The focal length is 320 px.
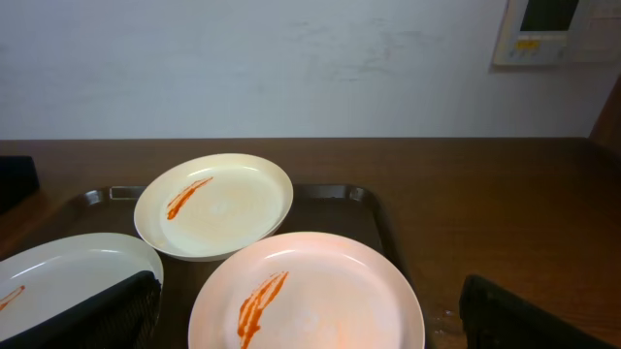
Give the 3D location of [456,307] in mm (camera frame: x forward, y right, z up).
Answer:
(283, 135, -122)

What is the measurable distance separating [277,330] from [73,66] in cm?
59.1

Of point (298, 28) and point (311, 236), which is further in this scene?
point (298, 28)

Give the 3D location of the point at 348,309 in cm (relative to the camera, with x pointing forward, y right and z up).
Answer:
(27.7, 3.6, -12.0)

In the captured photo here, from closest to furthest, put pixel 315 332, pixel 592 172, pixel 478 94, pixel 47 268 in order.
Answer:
pixel 315 332, pixel 47 268, pixel 592 172, pixel 478 94

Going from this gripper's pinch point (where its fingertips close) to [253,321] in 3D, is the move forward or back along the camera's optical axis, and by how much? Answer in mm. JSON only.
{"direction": "forward", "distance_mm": 172}

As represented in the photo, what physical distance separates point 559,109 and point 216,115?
66.2cm

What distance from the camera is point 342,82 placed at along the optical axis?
0.578m

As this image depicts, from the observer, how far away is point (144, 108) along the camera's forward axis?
0.597m

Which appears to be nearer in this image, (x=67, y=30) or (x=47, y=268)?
(x=47, y=268)

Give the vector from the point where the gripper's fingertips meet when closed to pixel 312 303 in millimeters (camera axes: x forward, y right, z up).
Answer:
(188, 5, -83)

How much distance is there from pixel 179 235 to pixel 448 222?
32.7 centimetres

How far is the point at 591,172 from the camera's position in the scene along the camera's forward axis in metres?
0.505

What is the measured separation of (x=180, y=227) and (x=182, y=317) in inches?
4.78

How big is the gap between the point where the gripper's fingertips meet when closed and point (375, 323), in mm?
201

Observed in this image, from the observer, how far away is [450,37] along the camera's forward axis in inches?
21.28

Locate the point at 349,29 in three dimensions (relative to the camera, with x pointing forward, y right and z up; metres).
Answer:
(0.534, 0.072, 0.245)

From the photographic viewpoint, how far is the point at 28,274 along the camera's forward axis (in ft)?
1.009

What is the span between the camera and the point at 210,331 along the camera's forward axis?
0.251 meters

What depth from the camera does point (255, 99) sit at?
591mm

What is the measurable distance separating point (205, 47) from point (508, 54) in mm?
533

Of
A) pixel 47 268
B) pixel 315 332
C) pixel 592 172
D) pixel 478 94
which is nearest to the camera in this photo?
pixel 315 332

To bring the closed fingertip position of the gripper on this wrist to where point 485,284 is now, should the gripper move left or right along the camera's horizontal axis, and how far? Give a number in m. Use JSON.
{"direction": "right", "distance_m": 0.048}

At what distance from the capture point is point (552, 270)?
1.055 ft

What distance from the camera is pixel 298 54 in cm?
55.3

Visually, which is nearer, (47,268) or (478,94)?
(47,268)

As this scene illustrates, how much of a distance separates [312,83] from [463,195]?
31.7cm
